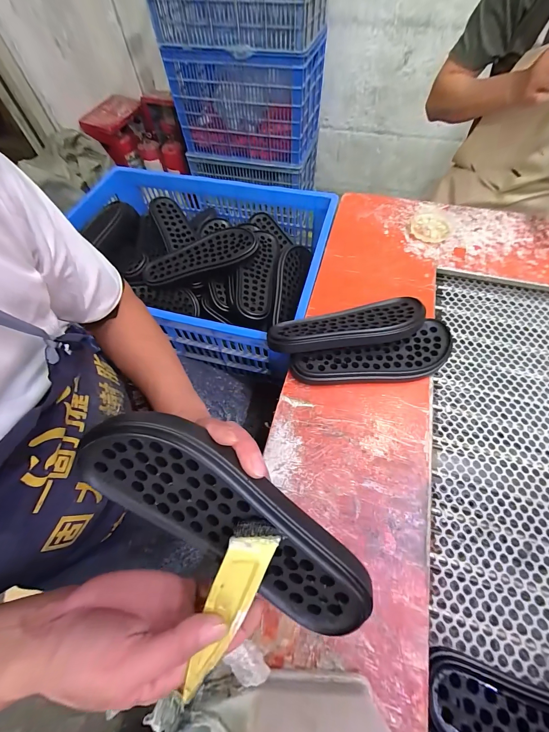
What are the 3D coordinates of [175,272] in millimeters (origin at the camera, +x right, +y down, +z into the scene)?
(-228, -216, 656)

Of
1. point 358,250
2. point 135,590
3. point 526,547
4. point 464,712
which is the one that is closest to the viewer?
point 135,590

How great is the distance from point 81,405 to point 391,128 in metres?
2.157

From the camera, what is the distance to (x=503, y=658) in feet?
1.103

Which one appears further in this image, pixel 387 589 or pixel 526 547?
pixel 526 547

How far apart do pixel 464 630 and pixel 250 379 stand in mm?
579

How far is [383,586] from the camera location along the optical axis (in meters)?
0.338

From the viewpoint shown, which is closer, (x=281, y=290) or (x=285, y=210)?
(x=281, y=290)

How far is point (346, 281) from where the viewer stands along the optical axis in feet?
1.903

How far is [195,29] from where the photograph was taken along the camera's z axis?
130.9 cm

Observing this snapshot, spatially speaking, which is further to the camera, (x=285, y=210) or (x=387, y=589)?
(x=285, y=210)

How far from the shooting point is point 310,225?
2.587 ft

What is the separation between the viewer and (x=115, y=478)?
252mm

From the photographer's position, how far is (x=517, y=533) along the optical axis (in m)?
0.398

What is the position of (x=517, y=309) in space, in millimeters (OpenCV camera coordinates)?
(504, -117, 589)

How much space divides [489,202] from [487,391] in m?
0.626

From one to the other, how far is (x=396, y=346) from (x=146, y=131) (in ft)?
7.968

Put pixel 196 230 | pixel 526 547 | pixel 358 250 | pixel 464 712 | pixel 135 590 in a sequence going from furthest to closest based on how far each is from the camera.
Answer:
pixel 196 230
pixel 358 250
pixel 526 547
pixel 464 712
pixel 135 590

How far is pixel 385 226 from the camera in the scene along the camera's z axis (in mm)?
675

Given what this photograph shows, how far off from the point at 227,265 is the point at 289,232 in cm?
29.1

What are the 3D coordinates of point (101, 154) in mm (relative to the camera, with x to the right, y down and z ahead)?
(-944, -1149, 1545)

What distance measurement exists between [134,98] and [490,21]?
7.488 feet

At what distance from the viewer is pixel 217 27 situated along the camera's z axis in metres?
1.281
